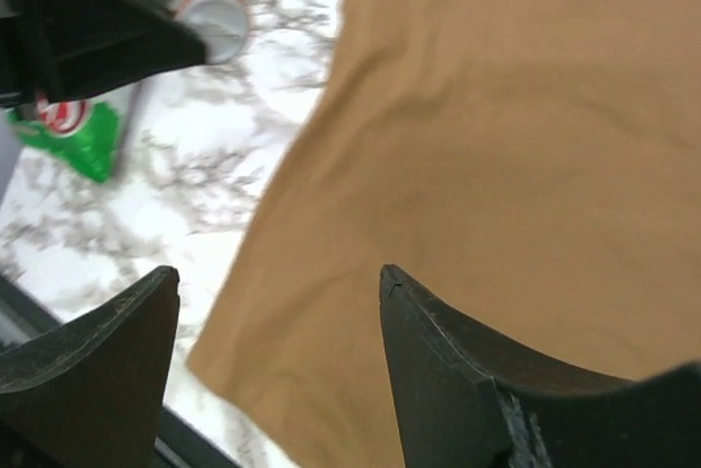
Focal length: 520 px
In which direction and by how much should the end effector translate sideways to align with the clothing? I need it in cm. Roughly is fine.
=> right by 14 cm
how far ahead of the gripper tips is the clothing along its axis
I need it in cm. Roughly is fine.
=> 16 cm
